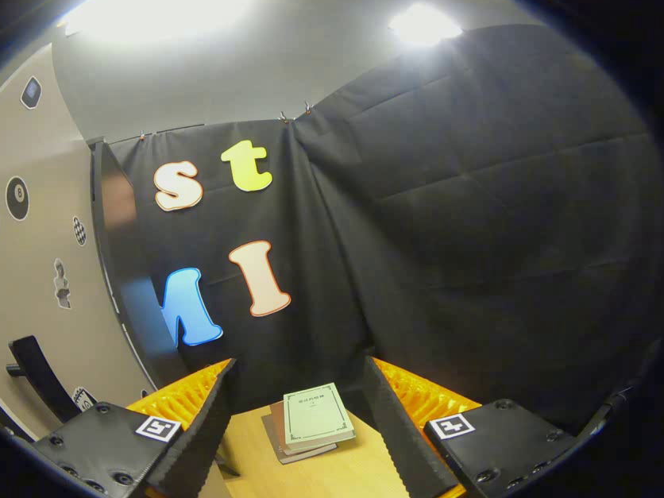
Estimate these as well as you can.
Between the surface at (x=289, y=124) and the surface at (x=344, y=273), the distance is 90.9 centimetres.
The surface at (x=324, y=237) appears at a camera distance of 101.2 centimetres.
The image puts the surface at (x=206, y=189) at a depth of 90.5 centimetres.
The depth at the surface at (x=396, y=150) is 80.9 centimetres.
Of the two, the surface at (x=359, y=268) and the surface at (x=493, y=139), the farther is the surface at (x=359, y=268).
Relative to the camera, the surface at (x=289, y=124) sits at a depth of 116.9 centimetres.
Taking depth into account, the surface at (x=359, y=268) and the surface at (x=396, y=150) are 49.8 centimetres apart.
